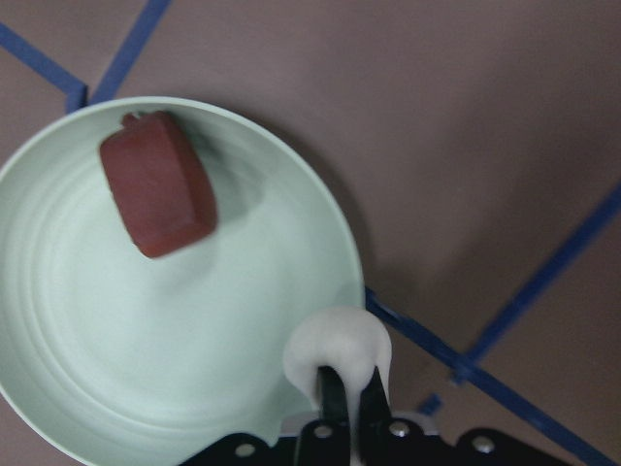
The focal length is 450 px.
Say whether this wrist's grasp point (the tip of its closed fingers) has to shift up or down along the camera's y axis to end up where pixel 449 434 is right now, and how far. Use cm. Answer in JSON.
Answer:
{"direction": "down", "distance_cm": 6.3}

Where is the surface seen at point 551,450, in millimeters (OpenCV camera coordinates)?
(142, 131, 267)

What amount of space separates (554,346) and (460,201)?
0.10 m

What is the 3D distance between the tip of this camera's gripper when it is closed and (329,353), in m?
0.02

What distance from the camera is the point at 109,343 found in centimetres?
25.7

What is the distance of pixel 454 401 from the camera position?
265mm

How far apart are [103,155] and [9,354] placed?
13.3 cm

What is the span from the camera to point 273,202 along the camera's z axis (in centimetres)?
23.6

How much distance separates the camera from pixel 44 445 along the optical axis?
0.28 metres

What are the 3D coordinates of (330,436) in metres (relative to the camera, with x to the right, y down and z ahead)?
(0.004, 0.051, 0.112)

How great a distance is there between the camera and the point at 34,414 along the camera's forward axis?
0.24 m

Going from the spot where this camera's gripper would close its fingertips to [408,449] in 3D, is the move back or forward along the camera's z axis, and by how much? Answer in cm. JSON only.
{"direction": "back", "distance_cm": 5.5}

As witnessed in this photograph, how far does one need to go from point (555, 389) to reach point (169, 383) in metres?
0.22

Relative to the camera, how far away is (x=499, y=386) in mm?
262

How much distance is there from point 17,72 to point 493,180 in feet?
0.86

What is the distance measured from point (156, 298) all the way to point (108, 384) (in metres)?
0.06

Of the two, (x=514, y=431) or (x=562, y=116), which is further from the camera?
(x=514, y=431)

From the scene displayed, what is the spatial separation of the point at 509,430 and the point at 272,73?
0.25 meters

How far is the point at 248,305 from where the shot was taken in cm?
24.9

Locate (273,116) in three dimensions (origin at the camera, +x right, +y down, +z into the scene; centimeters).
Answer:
(-2.2, -6.3, 24.2)

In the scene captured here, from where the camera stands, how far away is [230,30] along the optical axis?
236 millimetres

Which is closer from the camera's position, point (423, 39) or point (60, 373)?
point (423, 39)

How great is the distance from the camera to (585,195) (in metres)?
0.24

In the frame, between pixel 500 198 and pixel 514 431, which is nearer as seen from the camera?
pixel 500 198

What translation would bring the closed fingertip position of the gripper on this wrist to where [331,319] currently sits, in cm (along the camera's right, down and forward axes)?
(-0.6, -2.6, 0.8)
